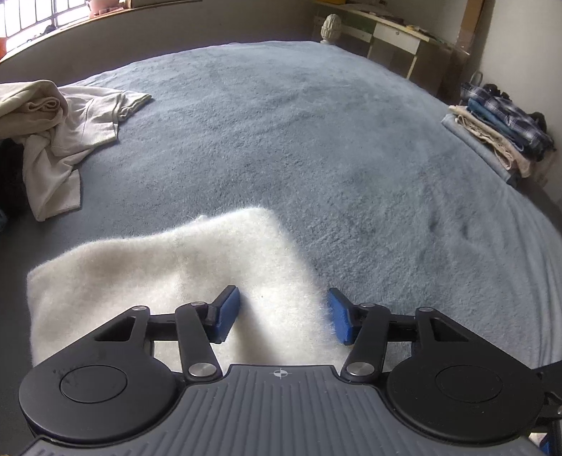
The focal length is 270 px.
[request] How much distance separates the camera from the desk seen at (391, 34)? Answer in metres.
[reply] Approx. 1.044 m
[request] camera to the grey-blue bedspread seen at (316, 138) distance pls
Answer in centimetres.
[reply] Approx. 37.7 cm
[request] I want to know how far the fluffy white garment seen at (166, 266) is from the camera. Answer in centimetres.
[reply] Approx. 16.4 cm
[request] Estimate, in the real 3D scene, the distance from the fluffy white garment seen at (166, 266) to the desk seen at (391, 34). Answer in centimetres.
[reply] Approx. 152.7 cm
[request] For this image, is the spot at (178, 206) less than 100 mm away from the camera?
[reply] No
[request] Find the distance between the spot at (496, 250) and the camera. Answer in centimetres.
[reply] Approx. 29.4 cm
